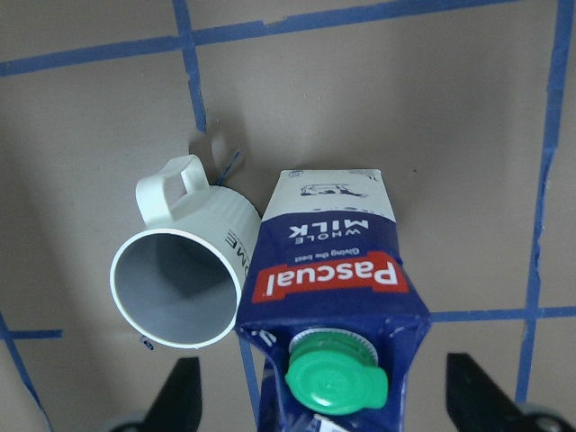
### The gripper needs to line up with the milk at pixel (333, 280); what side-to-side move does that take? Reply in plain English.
Lining my fingers up with the milk at pixel (333, 280) takes a sideways move of 0.5 cm to the right.

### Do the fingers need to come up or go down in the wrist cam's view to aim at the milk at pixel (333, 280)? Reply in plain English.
From the wrist cam's viewpoint, getting the tool on the milk at pixel (333, 280) means going up.

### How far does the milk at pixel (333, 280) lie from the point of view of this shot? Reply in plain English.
The camera sees the milk at pixel (333, 280) at a depth of 16.2 cm.

